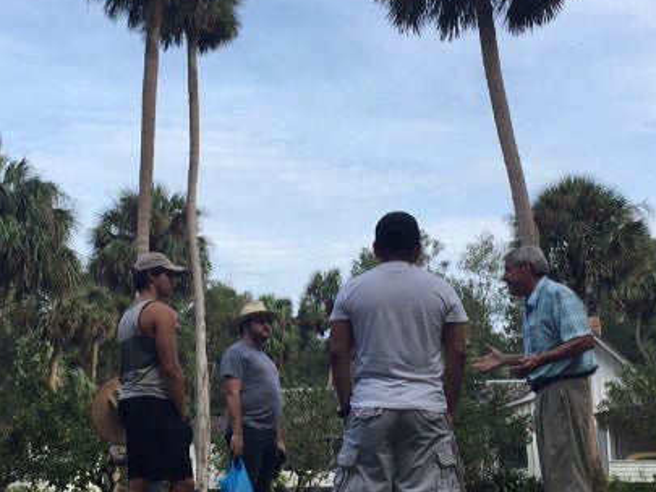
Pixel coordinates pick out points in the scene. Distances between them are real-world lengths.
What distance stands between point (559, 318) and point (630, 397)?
24.5 meters

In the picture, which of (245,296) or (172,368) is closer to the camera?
(172,368)

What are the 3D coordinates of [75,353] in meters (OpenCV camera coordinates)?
(-9.94, 4.24, 45.12)

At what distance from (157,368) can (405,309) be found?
197 cm

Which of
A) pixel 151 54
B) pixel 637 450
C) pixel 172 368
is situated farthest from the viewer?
pixel 637 450

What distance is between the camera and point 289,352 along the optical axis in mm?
53714

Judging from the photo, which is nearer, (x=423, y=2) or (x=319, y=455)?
(x=423, y=2)

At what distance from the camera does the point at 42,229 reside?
87.7ft

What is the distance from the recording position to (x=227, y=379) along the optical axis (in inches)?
305

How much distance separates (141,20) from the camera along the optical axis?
1076 inches

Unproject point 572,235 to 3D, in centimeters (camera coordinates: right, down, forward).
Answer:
(672, -29, 3171)

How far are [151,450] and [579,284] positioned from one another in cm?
2763

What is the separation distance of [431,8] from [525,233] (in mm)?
5081

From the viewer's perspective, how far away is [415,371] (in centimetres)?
512

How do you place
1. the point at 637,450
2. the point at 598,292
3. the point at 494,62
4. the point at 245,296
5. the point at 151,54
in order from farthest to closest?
the point at 245,296 → the point at 637,450 → the point at 598,292 → the point at 151,54 → the point at 494,62

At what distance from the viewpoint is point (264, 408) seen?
8005 millimetres

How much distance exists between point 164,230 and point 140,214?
11.0 m

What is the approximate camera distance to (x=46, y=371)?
29.7 m

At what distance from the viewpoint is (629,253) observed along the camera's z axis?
31.6 meters

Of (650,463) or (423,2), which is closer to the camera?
(423,2)

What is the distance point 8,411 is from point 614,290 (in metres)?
18.8

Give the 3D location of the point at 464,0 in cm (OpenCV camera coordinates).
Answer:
(265, -477, 2236)

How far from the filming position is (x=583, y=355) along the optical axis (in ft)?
21.8
